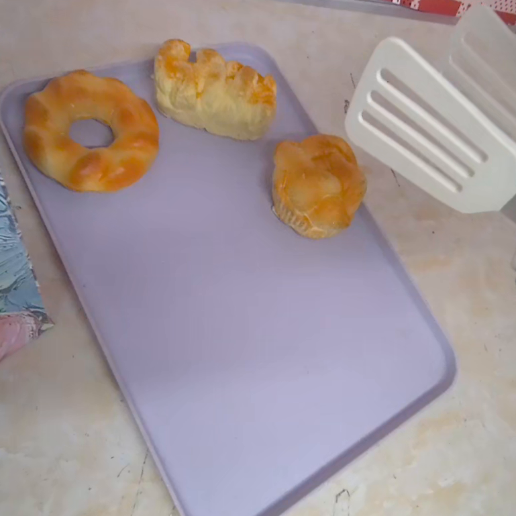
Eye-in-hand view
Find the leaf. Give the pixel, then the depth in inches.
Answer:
Not in this picture.
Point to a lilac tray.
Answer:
(238, 341)
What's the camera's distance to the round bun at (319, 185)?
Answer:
Around 14.8 inches.
